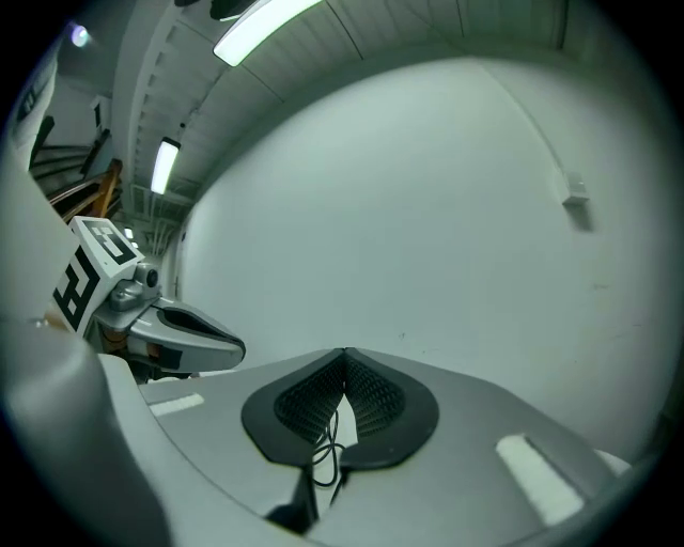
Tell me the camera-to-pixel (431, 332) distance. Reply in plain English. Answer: Approximately 35.0 cm.
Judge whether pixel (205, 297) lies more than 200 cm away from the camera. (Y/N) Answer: N
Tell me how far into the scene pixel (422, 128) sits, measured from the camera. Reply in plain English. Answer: Around 38.1 cm.
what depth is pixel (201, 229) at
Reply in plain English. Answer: Roughly 143.7 cm.
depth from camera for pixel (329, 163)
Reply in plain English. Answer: Estimated at 55.1 cm.
